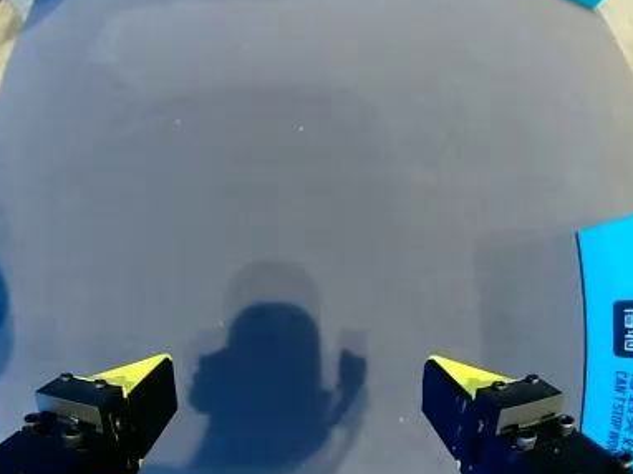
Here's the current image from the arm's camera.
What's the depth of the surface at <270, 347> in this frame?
Approx. 0.25 m

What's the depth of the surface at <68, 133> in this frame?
Approx. 0.26 m

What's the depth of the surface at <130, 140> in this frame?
Approx. 0.27 m

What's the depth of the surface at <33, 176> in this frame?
Approx. 0.25 m

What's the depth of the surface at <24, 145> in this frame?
Approx. 0.25 m

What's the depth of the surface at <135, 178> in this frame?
Approx. 0.26 m

